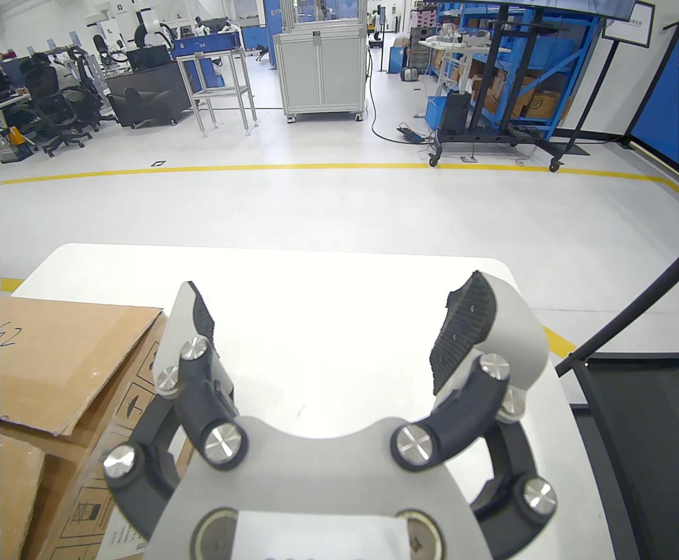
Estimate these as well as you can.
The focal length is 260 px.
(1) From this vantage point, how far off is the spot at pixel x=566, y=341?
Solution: The depth is 96.2 cm.
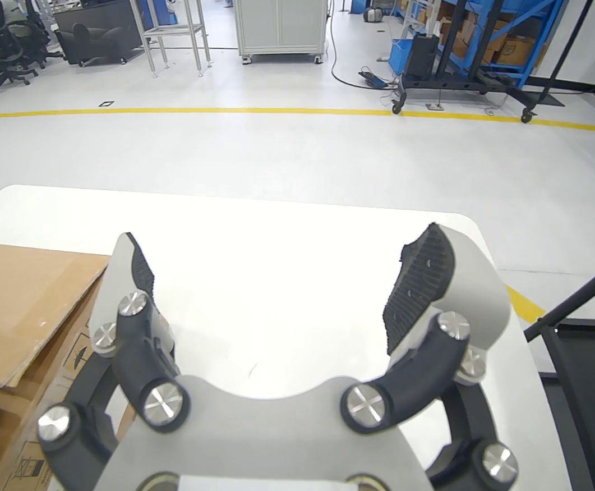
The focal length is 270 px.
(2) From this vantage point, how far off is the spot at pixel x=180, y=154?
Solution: The depth is 173.3 cm.
